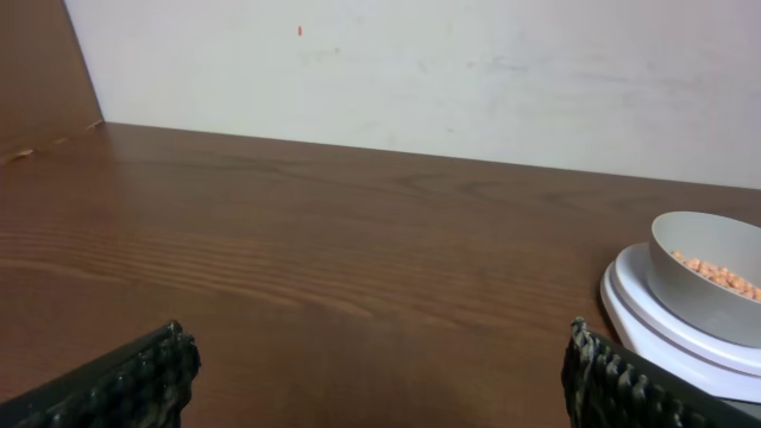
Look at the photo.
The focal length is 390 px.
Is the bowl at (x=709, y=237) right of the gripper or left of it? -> Right
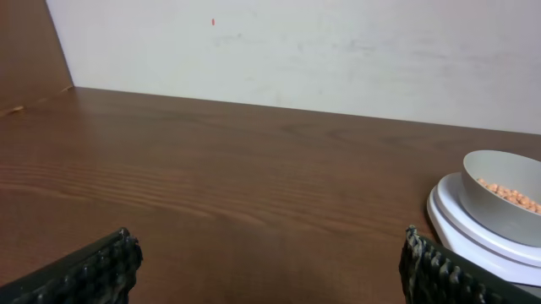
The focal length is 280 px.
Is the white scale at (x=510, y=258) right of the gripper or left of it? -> Right
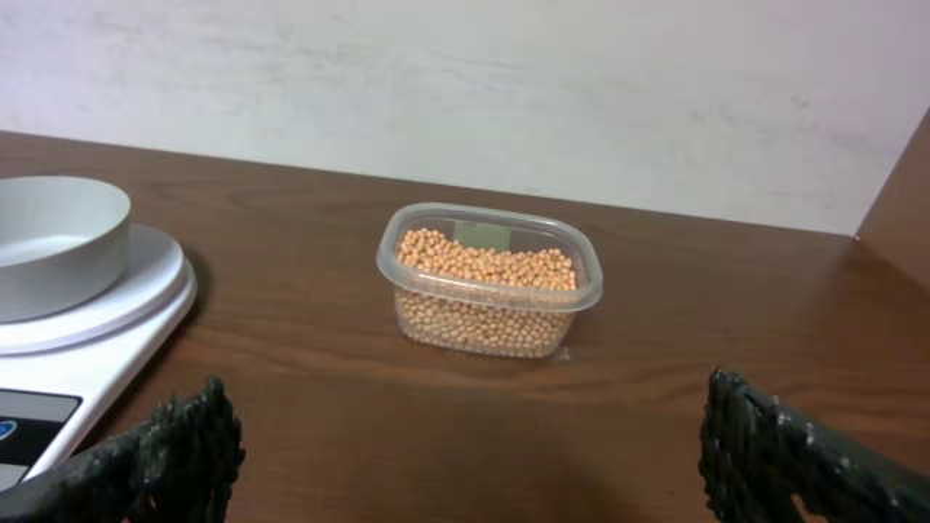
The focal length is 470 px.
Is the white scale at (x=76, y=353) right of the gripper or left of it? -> Left
